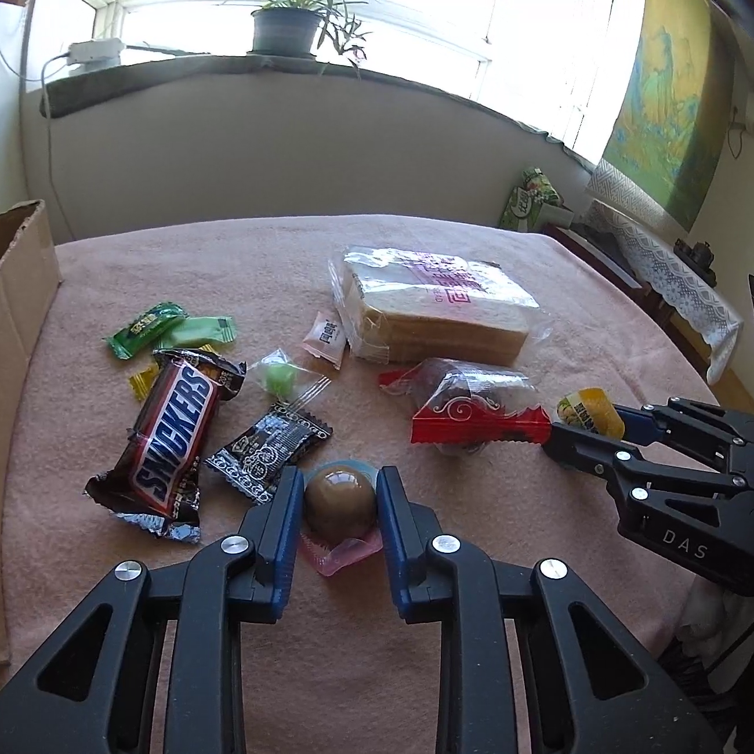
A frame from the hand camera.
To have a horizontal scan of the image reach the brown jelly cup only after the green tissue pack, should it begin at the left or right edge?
right

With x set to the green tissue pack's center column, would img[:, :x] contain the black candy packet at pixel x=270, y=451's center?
yes

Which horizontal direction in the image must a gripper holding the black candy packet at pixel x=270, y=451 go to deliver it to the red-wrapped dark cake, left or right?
right

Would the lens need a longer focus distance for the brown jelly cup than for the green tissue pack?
no

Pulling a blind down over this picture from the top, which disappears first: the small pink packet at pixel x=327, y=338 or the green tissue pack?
the green tissue pack

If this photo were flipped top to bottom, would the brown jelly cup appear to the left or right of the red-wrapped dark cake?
left

